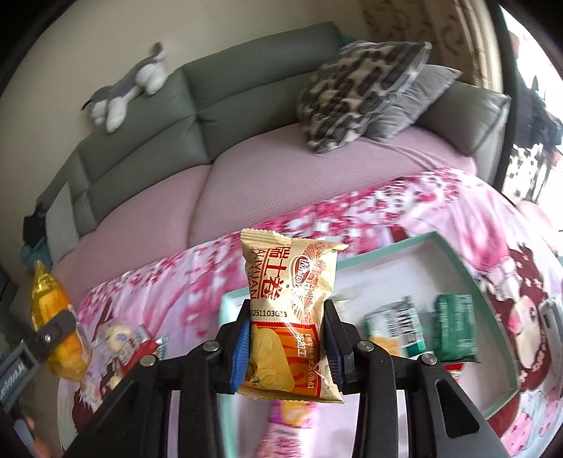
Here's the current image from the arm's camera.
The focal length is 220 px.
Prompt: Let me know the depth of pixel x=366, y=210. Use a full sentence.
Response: The depth of pixel x=366, y=210 is 33.0cm.

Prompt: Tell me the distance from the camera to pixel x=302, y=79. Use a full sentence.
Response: The distance between the lens and pixel x=302, y=79 is 70.6cm.

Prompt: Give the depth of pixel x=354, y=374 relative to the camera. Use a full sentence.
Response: By my estimate, pixel x=354, y=374 is 6.8cm from the camera.

